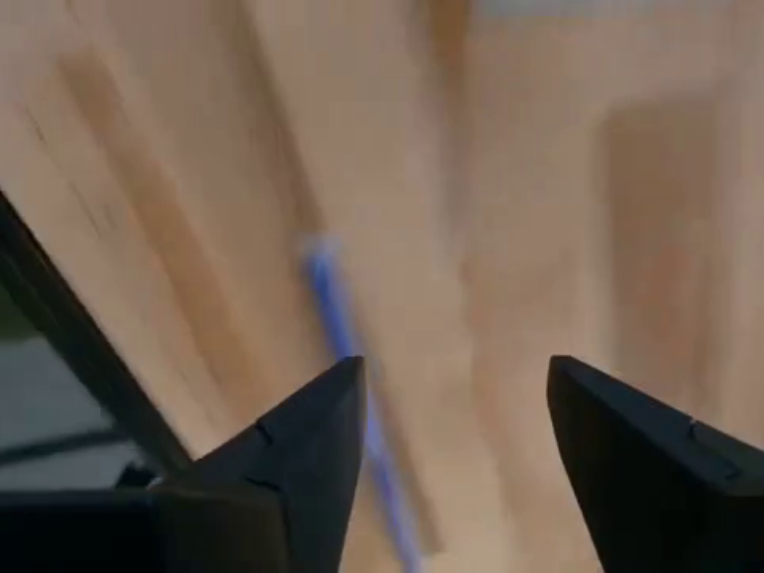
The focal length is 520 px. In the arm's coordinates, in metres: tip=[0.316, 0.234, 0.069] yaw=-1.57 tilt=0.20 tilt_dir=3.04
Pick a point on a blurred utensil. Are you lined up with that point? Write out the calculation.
Blurred utensil: pixel (331, 304)
Where the gripper would land: (450, 236)
Offset right in the image ≈ -0.040 m
Offset up in the image ≈ -0.026 m
Image right, in the arm's axes = (cos(yaw), sin(yaw)) = (cos(-1.57), sin(-1.57)) = (0.001, -1.000)
Image up, in the arm's axes = (-sin(yaw), cos(yaw)) = (1.000, 0.001)
Move = offset right × image right + offset up × image up = -0.040 × (0.001, -1.000) + (-0.026) × (1.000, 0.001) = (-0.026, 0.040) m
Goal = tip + move = (0.316, 0.234) + (-0.026, 0.040) = (0.290, 0.274) m
Distance to move = √((-0.026)² + 0.040²) = 0.048 m
Lined up (within 0.02 m)? 0.048 ≥ 0.02, so no
